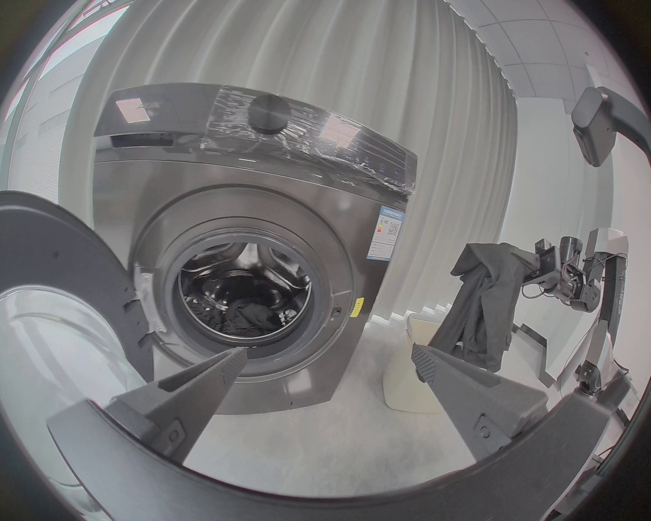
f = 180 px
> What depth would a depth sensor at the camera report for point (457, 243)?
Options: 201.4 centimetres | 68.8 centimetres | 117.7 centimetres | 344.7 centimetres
117.7 centimetres
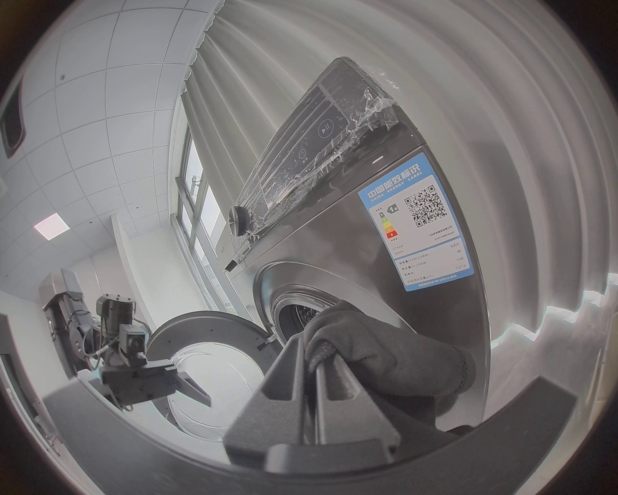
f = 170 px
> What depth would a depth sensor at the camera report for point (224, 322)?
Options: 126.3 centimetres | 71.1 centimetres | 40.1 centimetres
40.1 centimetres
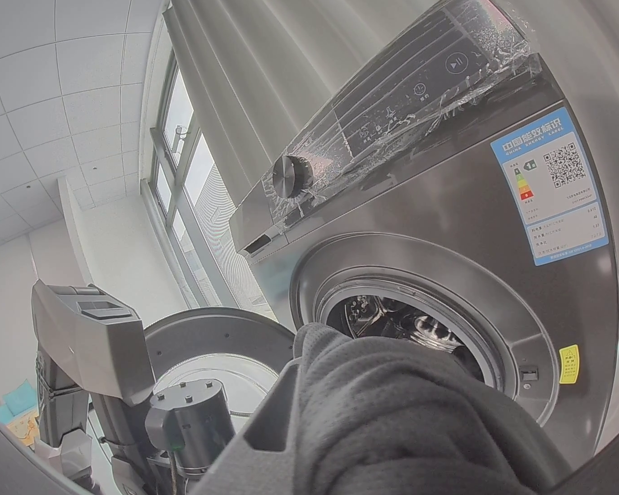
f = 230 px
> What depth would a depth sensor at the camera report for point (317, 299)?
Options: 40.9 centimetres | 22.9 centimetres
40.9 centimetres
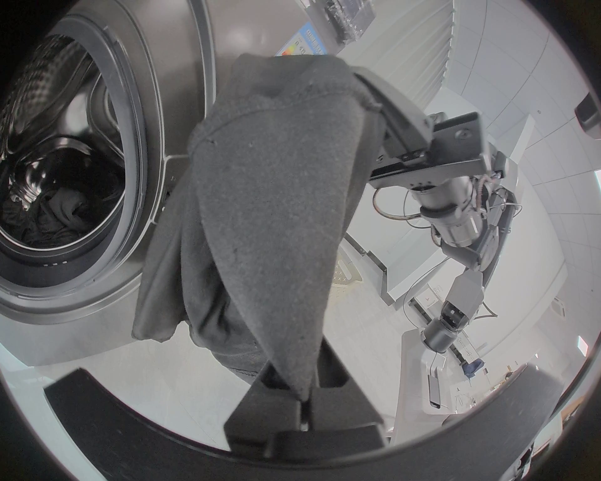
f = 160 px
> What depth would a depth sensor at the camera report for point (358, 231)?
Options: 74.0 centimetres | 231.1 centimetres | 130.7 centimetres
231.1 centimetres
